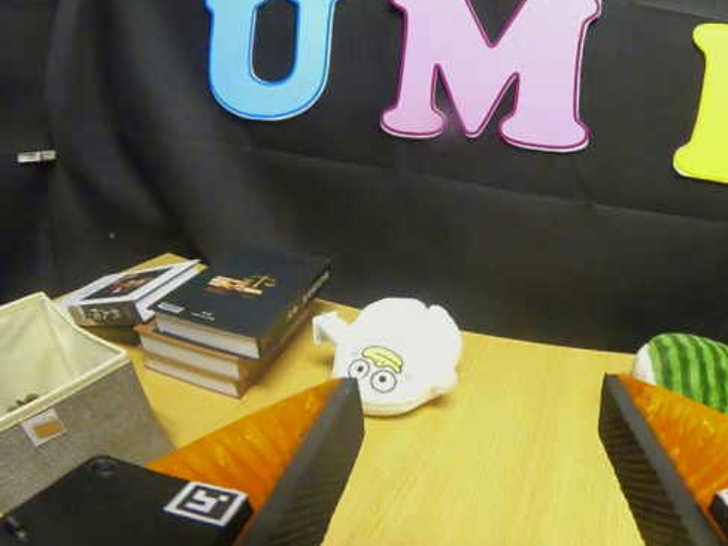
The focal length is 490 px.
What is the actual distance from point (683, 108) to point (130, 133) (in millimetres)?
1177

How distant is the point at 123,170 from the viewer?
3.599 ft

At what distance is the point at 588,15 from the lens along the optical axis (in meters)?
0.631

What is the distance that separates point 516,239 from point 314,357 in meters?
0.434

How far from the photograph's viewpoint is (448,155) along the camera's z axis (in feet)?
2.737

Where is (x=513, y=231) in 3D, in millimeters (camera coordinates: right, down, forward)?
(272, -83, 859)

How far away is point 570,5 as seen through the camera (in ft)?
2.074

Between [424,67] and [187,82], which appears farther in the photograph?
[187,82]

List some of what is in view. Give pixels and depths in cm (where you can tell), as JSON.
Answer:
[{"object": "green striped watermelon-like ball", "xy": [709, 378], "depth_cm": 42.4}, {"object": "wooden table", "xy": [493, 542], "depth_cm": 40.8}, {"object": "grey fabric storage box", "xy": [15, 393]}]

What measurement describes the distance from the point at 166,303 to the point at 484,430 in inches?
18.17

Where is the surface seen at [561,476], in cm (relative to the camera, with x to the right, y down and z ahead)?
(20.5, 28.2, 49.1)

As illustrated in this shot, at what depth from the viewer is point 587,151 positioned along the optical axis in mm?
744

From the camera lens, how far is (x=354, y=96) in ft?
2.752

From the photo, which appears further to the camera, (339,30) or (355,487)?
(339,30)

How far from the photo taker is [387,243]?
3.140 ft

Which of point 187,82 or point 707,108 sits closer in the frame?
point 707,108

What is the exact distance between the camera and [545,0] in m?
0.644

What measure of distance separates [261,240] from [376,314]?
1.523ft
